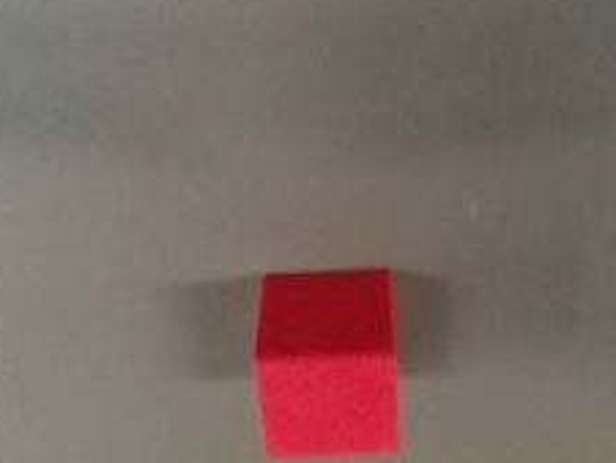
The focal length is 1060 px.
To grasp the red cube, what opening width is needed in meters? Tell me briefly. Probably around 0.034 m.
